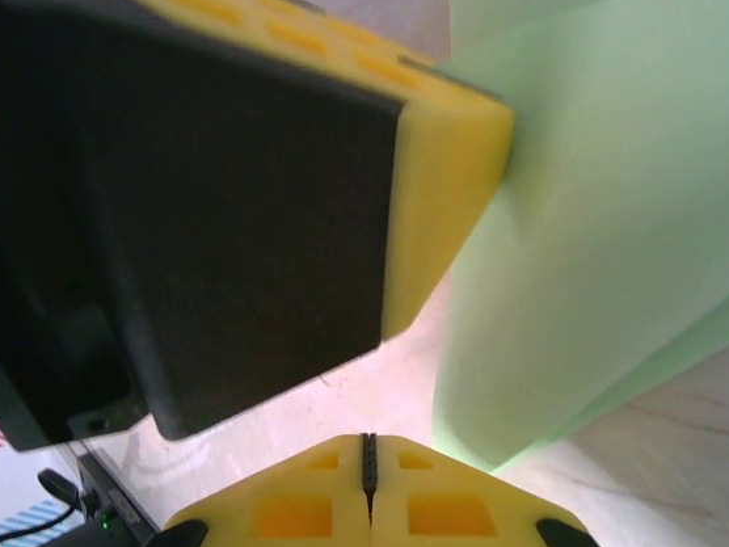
the point at 289,352 vs the point at 544,457 farther: the point at 544,457
the point at 399,8 vs the table located at 683,437 farther: the point at 399,8
the point at 160,336 vs the paper located at 605,215 farther: the paper located at 605,215
the point at 590,74 vs the point at 117,543 farther: the point at 117,543
range to the point at 274,274: 2.4 inches
the table located at 683,437 / the paper located at 605,215 distance: 1.4 inches
3D dist the point at 117,543 to the point at 544,457: 13.3 inches
